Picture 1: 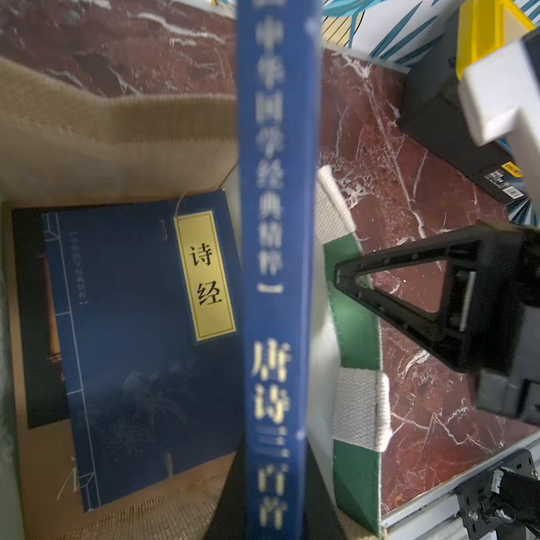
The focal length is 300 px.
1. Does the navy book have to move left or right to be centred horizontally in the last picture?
Right.
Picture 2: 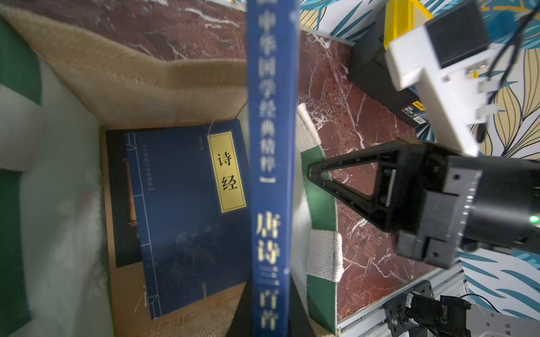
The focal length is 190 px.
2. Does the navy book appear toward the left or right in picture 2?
Left.
